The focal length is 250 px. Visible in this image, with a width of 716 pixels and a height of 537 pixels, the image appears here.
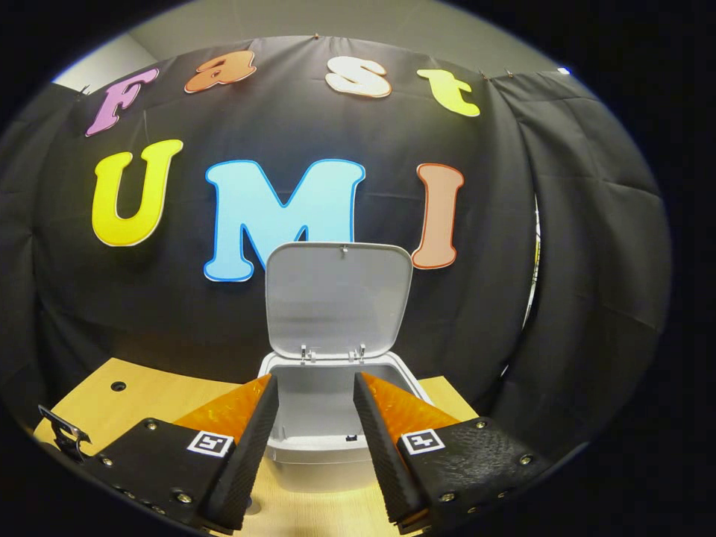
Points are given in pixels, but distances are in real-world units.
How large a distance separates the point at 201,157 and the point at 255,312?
42.2 centimetres

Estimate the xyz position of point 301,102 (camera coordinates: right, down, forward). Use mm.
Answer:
(-108, -452, 426)

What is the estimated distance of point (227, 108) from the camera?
378mm

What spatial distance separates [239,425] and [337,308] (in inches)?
9.57

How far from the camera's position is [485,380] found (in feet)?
2.290

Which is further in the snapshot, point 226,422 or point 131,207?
point 131,207

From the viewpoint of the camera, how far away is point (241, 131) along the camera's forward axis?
1.312ft

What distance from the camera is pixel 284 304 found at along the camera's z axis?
294mm

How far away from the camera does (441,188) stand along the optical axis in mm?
539

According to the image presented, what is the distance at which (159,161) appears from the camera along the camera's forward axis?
13.43 inches

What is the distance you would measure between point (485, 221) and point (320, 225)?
1.527 feet

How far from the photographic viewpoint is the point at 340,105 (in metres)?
0.451

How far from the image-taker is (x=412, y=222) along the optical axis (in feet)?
1.762

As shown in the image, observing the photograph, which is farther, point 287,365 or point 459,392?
point 459,392

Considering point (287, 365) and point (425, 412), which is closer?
point (425, 412)

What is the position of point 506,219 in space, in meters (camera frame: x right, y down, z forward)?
(0.460, -0.166, 0.607)

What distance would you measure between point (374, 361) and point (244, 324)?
0.320 m
